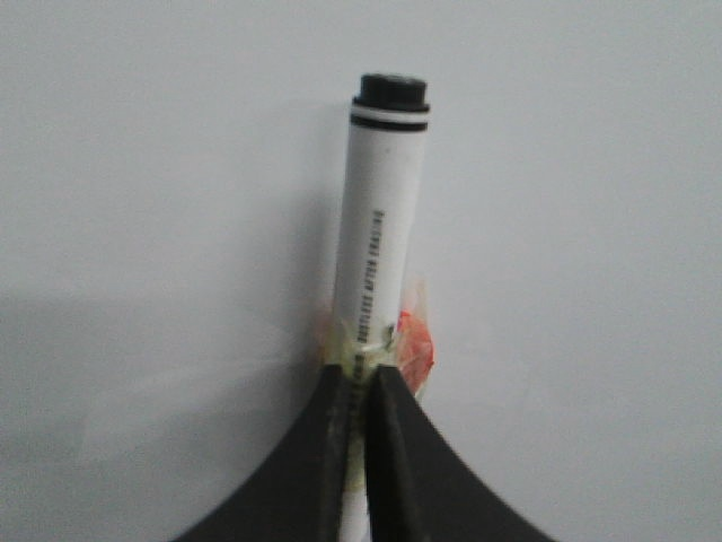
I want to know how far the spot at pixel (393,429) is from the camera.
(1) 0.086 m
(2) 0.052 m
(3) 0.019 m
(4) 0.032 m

1

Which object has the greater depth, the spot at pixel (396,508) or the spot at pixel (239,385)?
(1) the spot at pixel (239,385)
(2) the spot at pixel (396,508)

1

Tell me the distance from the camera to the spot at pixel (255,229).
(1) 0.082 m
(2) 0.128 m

2

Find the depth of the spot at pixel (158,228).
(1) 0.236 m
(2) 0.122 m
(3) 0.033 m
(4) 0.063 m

2

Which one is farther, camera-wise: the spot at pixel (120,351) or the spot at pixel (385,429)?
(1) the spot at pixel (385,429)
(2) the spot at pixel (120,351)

2

